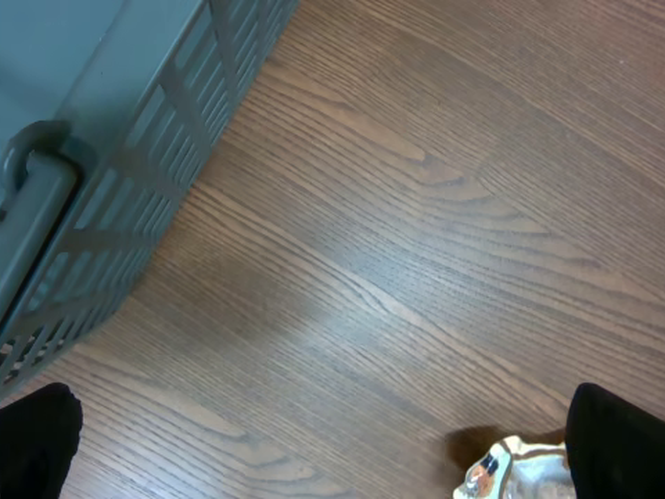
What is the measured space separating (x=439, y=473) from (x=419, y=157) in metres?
0.276

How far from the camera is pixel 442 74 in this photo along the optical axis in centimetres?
40.1

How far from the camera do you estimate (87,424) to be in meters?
0.362

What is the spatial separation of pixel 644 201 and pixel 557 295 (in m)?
0.120

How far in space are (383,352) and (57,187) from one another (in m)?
0.324

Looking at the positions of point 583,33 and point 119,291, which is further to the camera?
point 583,33

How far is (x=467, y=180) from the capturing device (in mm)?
401

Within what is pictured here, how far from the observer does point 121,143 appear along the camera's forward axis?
11.7 centimetres

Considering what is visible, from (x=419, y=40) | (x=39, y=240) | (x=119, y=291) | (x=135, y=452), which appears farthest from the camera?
(x=419, y=40)

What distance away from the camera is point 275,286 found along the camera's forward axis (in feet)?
1.248

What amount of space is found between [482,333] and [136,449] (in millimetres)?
311

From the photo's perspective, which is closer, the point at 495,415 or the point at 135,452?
the point at 135,452

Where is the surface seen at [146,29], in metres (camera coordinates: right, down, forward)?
(-0.049, -0.057, 0.115)

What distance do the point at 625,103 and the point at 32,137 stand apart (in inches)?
18.72

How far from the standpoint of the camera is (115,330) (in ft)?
1.197

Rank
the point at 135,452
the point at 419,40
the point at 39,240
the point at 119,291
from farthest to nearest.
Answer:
the point at 419,40 > the point at 135,452 > the point at 119,291 > the point at 39,240

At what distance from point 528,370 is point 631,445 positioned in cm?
35.6

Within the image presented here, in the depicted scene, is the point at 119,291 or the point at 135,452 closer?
the point at 119,291

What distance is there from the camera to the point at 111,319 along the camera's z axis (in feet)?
1.194

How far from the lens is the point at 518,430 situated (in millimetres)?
401

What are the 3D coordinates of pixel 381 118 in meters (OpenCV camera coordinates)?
(0.042, -0.114, 0.394)

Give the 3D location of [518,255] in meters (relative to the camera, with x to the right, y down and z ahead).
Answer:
(0.164, 0.006, 0.405)

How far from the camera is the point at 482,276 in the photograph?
40.0cm
